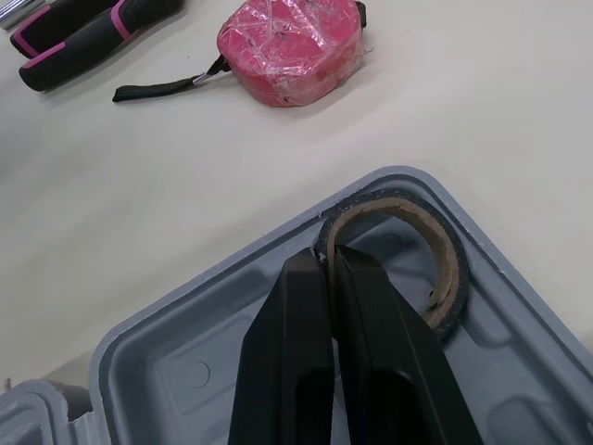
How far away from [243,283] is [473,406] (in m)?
0.074

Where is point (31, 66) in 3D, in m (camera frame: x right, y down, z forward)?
(-0.141, -0.086, 0.189)

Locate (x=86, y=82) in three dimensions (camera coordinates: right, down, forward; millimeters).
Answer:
(-120, -84, 204)

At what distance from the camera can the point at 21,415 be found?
11.3 centimetres

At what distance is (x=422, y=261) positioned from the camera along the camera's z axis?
0.110 m

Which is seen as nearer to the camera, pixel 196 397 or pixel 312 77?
pixel 196 397

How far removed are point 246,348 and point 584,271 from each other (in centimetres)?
10.8

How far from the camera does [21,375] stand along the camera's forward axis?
5.59 inches

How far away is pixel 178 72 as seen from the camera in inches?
7.40

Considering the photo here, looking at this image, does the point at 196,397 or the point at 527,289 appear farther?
the point at 196,397

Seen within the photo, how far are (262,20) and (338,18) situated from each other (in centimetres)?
3.4

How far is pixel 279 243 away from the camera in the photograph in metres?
0.113

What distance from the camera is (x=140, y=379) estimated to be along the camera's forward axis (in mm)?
118

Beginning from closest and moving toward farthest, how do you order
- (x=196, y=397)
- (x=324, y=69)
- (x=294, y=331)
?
(x=294, y=331)
(x=196, y=397)
(x=324, y=69)

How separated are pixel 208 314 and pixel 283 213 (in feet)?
0.154

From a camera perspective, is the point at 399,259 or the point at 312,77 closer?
the point at 399,259

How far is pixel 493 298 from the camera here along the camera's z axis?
9.8 cm

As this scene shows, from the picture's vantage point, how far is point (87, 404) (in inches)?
4.50

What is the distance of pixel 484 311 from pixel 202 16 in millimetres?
204

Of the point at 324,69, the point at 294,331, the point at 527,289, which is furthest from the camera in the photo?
the point at 324,69

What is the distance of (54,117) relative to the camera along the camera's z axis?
201 mm

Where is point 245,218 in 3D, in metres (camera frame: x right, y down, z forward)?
(-0.020, -0.004, 0.144)
